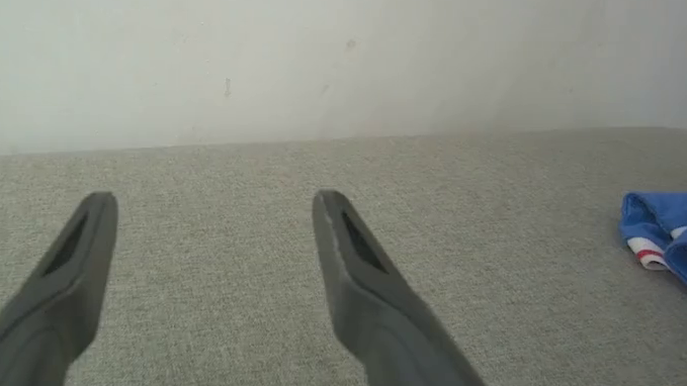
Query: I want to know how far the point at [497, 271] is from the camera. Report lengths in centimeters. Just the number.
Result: 28.7
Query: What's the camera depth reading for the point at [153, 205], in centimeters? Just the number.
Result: 28.2
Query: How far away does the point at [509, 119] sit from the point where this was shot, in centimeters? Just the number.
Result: 67.5
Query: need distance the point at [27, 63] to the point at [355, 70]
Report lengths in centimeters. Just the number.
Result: 32.6
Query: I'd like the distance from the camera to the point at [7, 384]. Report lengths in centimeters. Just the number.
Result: 5.9
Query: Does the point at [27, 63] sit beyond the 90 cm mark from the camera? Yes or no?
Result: No.
